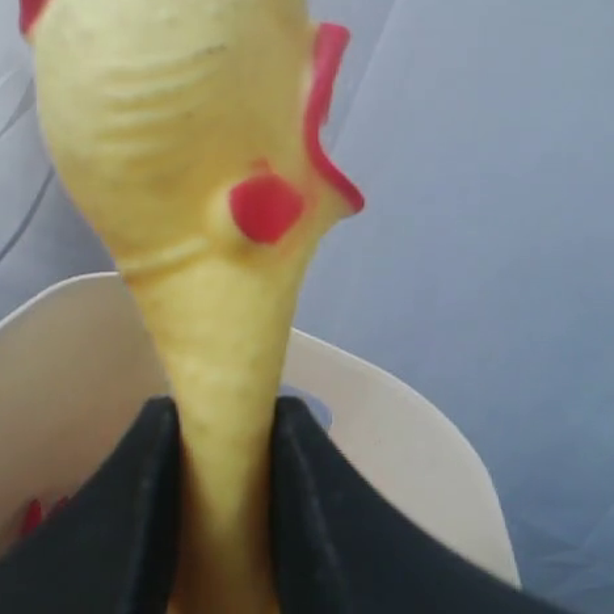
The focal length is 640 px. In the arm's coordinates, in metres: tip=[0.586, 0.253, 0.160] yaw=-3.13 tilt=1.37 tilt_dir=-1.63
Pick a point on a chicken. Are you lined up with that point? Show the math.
Chicken: at (183, 95)
Spot straight below the gripper: (220, 443)
Offset right in the picture ≈ -0.027 m
Offset up in the picture ≈ 0.000 m
Picture right, in the arm's axes = (cos(yaw), sin(yaw)) = (cos(-3.13), sin(-3.13)) = (-1.000, -0.012)
Picture up, in the arm's axes = (-sin(yaw), cos(yaw)) = (0.012, -1.000)
Move = offset right * picture right + offset up * picture up = -0.027 * (-1.000, -0.012) + 0.000 * (0.012, -1.000) = (0.027, 0.000) m
New position = tip + move = (0.586, 0.253) + (0.027, 0.000) = (0.613, 0.253) m
Length of the move = sqrt(0.027^2 + 0.000^2) = 0.027 m
Lined up (within 0.02 m)? 0.027 >= 0.02, so no
